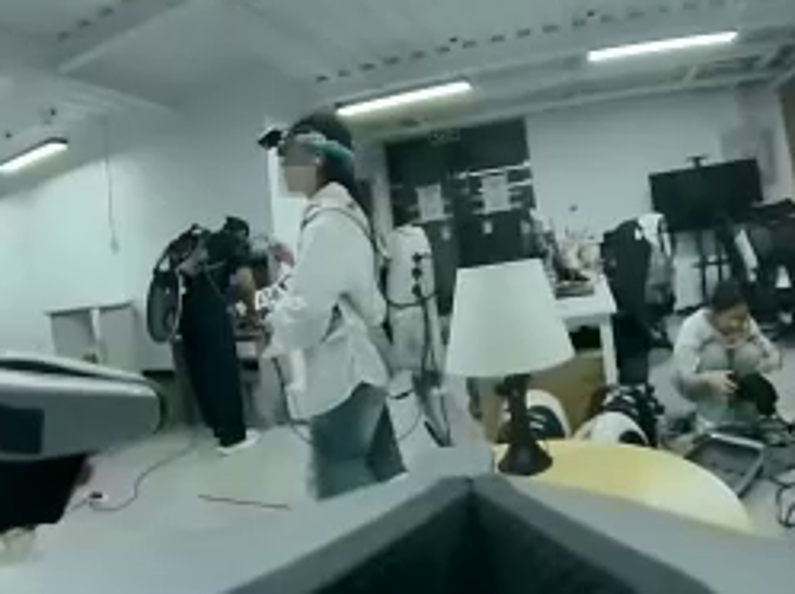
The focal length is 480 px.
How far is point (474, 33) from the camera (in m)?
4.00
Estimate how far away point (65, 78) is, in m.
2.86
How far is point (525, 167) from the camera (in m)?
5.40
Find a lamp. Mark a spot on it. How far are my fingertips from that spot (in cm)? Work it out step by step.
Where the fingertips would meet: at (440, 462), depth: about 10.7 cm
Lamp: at (506, 336), depth: about 74.0 cm
Forward = object depth - fingertip depth = 74.0 - 10.7 = 63.3 cm
Right of the fingertips: about 6.3 cm
Down from the fingertips: about 10.4 cm
Total distance = sqrt(forward^2 + right^2 + down^2) = sqrt(63.3^2 + 6.3^2 + 10.4^2) = 64.5 cm
